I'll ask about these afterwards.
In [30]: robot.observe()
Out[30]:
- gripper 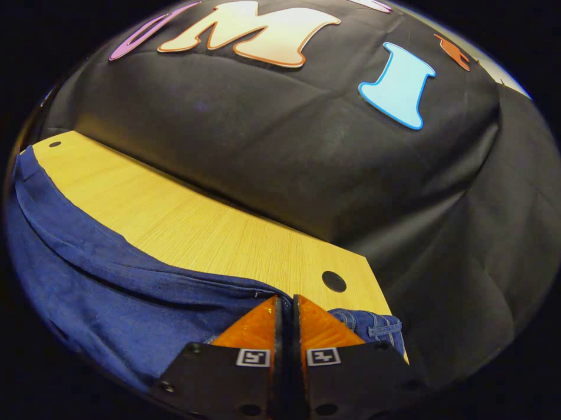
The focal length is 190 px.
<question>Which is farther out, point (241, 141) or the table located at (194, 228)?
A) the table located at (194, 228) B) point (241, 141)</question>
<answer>B) point (241, 141)</answer>
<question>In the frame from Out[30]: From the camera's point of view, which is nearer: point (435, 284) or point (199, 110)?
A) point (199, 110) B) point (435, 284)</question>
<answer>A) point (199, 110)</answer>
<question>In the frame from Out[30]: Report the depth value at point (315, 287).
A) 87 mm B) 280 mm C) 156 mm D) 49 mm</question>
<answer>B) 280 mm</answer>
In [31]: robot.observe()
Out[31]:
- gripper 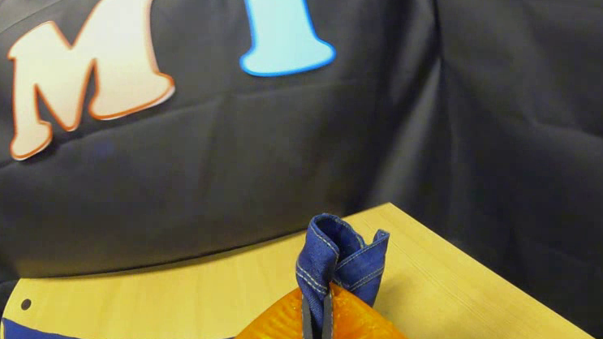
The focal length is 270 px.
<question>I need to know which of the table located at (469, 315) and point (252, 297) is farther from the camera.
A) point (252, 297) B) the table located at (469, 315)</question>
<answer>A) point (252, 297)</answer>
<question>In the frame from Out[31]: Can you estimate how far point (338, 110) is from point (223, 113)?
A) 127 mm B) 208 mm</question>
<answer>B) 208 mm</answer>
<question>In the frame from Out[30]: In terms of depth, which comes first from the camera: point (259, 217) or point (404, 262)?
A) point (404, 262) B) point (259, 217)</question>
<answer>B) point (259, 217)</answer>
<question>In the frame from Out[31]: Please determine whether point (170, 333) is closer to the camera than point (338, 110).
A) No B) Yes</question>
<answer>B) Yes</answer>
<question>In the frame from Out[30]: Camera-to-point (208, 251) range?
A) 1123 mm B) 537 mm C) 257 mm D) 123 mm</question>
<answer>C) 257 mm</answer>
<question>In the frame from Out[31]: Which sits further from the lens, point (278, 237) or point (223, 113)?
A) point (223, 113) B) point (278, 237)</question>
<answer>B) point (278, 237)</answer>
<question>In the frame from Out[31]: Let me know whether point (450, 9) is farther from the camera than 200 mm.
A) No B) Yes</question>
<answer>B) Yes</answer>
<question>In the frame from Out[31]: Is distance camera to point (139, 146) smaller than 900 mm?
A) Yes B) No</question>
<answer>A) Yes</answer>
